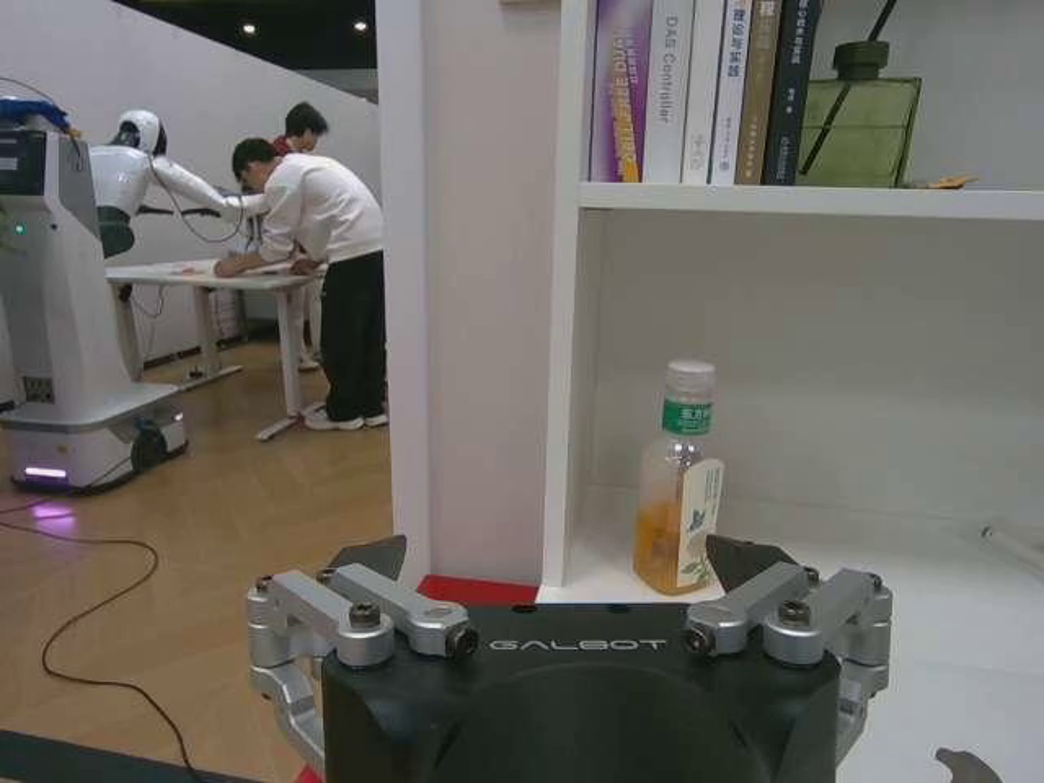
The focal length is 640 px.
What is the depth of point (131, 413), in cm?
250.2
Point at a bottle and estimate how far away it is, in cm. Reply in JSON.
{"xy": [679, 490], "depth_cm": 53.5}
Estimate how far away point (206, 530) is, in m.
2.183
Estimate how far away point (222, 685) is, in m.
1.487
